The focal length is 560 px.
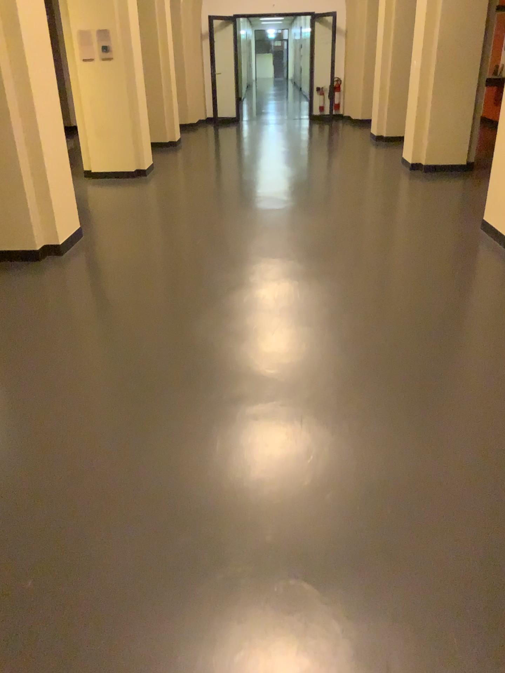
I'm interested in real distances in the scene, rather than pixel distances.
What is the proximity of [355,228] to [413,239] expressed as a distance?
54 centimetres

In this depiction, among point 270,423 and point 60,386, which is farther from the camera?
point 60,386

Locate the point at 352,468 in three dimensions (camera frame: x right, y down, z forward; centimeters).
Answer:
(38, 52, 209)

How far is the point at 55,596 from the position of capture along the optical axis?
1608mm

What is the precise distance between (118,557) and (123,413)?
817 mm

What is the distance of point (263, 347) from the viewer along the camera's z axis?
2977mm

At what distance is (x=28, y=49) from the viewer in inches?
153

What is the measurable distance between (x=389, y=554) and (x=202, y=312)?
1990 mm

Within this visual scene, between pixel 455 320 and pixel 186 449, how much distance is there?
71.0 inches

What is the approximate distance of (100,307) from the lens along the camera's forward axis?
138 inches

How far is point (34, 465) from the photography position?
7.00 ft

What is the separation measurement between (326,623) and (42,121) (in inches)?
155

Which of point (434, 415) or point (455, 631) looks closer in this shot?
point (455, 631)

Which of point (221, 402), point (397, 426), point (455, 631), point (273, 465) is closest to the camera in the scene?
point (455, 631)

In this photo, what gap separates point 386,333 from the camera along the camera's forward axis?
3070 mm

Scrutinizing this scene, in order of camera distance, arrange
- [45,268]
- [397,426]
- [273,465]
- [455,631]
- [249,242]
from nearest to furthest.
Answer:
[455,631]
[273,465]
[397,426]
[45,268]
[249,242]

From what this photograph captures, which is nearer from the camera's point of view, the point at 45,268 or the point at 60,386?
the point at 60,386

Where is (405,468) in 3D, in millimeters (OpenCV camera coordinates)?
(574, 518, 2078)

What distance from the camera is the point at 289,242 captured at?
15.1 ft

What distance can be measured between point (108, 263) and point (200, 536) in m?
2.89

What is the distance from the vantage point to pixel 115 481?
205cm

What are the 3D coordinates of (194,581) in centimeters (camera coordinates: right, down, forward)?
(-17, 74, 165)

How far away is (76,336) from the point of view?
3.15 meters
